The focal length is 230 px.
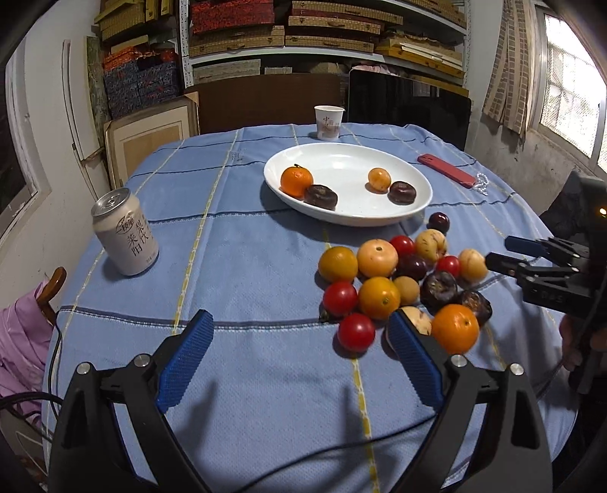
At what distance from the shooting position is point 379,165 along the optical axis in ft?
1.30

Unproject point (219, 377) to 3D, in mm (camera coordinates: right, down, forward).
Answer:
(-63, 100, 156)

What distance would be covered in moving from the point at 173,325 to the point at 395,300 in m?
0.20

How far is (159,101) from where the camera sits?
1.01 meters

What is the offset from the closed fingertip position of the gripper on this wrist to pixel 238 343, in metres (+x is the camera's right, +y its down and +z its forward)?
(-0.051, 0.043, 0.049)

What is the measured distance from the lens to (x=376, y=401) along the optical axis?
0.14m

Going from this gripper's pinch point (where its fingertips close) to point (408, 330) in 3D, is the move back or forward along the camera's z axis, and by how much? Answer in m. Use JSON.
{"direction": "back", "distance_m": 0.041}

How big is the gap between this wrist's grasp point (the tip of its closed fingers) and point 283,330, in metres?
0.07

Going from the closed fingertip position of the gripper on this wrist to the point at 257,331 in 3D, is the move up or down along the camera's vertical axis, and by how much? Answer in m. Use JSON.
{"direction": "down", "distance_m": 0.035}

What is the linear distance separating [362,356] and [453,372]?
0.12 meters

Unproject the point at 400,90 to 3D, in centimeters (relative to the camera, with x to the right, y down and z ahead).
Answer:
(59.6, -95.2, 105.3)

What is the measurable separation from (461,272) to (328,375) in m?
0.18

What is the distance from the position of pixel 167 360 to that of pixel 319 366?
0.417 feet

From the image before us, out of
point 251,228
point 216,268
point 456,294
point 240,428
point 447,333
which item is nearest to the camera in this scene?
point 240,428

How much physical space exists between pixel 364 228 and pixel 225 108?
120.5 cm

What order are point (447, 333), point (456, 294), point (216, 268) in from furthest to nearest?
1. point (216, 268)
2. point (456, 294)
3. point (447, 333)

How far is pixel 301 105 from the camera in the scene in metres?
1.15

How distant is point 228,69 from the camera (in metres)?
0.98

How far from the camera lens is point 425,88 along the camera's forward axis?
3.428 ft

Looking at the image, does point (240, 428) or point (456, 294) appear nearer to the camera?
point (240, 428)

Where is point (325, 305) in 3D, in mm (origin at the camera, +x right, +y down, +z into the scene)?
(21, 46, 191)

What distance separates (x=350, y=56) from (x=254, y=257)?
1415 mm

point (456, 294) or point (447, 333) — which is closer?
point (447, 333)

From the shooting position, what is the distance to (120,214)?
18.1 cm

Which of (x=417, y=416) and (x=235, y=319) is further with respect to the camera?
(x=235, y=319)

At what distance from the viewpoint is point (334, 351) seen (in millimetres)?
176

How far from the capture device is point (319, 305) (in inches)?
8.18
